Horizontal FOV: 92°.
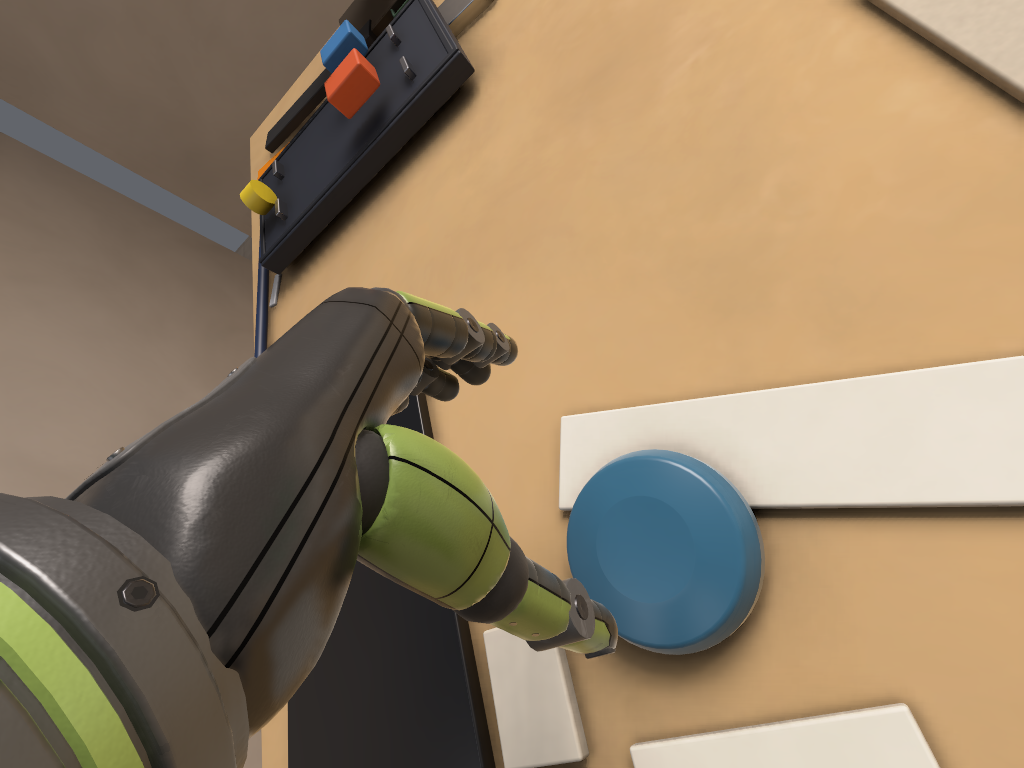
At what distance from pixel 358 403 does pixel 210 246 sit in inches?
94.49

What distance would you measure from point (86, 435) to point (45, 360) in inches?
9.41

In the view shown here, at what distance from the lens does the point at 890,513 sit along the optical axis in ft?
0.705

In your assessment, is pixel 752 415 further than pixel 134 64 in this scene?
No

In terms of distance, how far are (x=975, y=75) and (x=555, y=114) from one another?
0.279 metres

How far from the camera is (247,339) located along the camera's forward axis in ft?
6.365

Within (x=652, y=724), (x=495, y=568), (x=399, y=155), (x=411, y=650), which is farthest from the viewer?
(x=399, y=155)

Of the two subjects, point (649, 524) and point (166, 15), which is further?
point (166, 15)

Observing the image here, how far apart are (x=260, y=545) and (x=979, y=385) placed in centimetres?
26.9

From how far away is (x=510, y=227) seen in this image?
1.372ft

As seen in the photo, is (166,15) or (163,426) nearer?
(163,426)

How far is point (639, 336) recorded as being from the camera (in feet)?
1.029

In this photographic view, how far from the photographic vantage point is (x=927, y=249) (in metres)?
0.238

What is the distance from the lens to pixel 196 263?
195.3 cm

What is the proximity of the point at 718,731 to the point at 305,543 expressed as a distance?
9.25 inches

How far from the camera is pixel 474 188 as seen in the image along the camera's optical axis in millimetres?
465

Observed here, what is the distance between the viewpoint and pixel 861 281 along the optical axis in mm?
250

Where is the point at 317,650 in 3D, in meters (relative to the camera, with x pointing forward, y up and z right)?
(0.080, -0.043, -0.032)

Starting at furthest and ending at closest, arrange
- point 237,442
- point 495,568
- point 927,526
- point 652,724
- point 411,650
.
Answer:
point 411,650
point 652,724
point 927,526
point 495,568
point 237,442

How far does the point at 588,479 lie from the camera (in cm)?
29.5

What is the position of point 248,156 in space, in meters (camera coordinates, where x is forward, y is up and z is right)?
(1.859, 0.861, -0.997)

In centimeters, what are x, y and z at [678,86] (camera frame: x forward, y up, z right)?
(36.0, 21.8, 12.2)

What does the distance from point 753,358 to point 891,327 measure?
61mm
